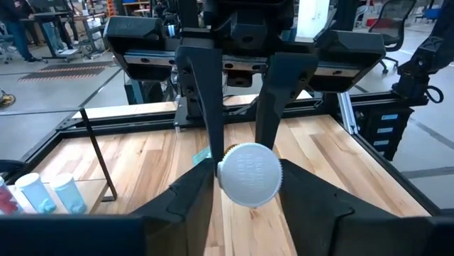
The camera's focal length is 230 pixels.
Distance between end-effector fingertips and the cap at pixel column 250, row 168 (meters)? 0.014
